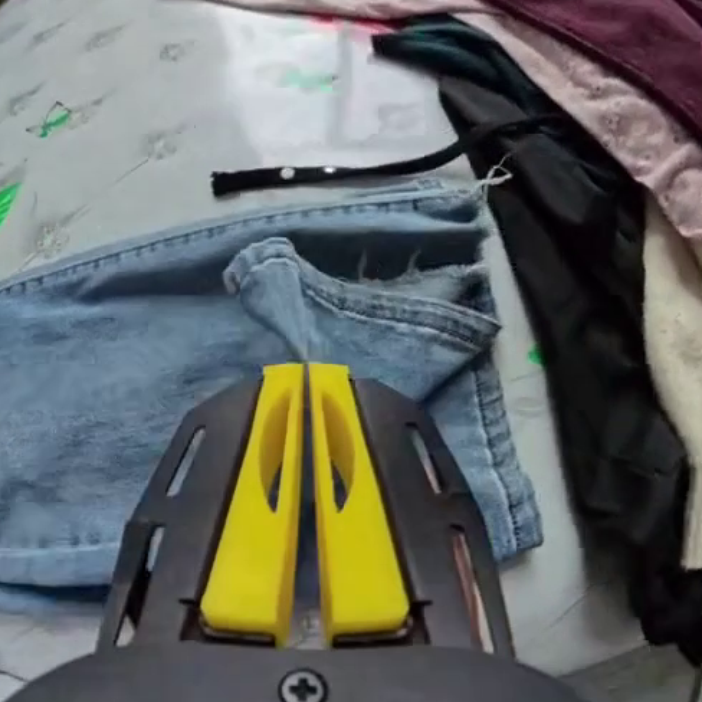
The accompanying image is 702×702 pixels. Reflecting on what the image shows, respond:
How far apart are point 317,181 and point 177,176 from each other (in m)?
0.098

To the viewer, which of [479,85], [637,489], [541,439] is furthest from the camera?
[479,85]

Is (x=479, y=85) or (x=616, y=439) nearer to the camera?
(x=616, y=439)

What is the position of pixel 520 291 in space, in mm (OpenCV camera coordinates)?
(108, -38, 248)

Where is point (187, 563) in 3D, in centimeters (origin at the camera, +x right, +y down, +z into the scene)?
(-2.8, 3.7, 6.1)

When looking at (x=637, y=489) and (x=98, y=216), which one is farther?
(x=98, y=216)

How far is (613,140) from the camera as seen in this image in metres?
0.234

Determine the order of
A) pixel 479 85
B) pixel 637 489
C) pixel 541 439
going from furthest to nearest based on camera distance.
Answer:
pixel 479 85
pixel 541 439
pixel 637 489

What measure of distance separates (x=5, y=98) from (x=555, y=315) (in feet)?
1.782

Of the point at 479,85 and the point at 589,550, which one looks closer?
the point at 589,550

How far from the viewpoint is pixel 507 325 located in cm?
24.1

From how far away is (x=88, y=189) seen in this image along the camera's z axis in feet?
0.811

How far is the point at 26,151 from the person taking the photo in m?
0.258

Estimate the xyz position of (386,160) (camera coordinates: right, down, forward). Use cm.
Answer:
(2.7, -13.1, 26.5)

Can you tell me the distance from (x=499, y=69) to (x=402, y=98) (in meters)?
0.083

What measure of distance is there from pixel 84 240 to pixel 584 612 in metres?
0.407

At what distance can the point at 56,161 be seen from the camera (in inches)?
10.00

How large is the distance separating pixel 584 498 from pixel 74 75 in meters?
0.537

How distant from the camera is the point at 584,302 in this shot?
0.233m

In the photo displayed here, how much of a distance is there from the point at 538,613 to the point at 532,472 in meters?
0.085

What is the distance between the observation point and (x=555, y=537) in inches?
8.20

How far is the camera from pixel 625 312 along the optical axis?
23.0 cm

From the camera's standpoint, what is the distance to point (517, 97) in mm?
266
